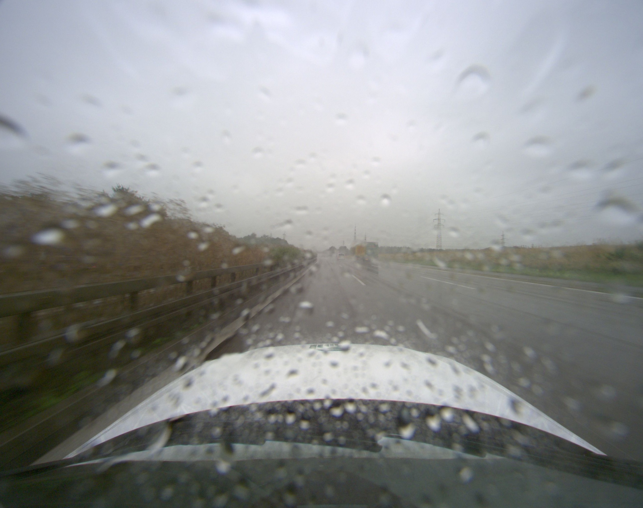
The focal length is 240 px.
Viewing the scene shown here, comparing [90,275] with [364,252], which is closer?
[90,275]

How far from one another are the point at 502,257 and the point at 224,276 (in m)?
27.1

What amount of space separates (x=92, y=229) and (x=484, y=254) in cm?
3394

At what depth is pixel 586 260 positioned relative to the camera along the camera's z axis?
55.2 feet

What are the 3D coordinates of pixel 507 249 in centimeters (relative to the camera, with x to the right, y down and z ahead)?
(2069, -36, 2739)

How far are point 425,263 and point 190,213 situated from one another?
1342 inches

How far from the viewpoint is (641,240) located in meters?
15.1

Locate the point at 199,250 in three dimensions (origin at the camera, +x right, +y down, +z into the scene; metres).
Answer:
(-2.95, -0.05, 5.61)

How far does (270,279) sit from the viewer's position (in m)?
12.2

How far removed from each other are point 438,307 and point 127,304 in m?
6.99

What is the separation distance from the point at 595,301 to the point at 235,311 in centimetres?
1031

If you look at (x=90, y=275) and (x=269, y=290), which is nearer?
(x=90, y=275)

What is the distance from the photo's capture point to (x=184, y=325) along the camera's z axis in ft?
14.9

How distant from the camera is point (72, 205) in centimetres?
334

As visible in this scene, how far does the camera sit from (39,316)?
3005mm

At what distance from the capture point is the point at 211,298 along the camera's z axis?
573 centimetres

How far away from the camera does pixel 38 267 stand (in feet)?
8.85

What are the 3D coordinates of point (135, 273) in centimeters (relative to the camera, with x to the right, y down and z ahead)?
(-310, 33, 392)

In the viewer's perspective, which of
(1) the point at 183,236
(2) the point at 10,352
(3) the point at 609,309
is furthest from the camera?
(3) the point at 609,309

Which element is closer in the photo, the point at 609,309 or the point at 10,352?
the point at 10,352

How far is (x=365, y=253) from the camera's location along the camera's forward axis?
149ft

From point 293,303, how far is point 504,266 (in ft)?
77.0

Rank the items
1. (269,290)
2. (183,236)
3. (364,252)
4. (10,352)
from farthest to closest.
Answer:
(364,252) → (269,290) → (183,236) → (10,352)
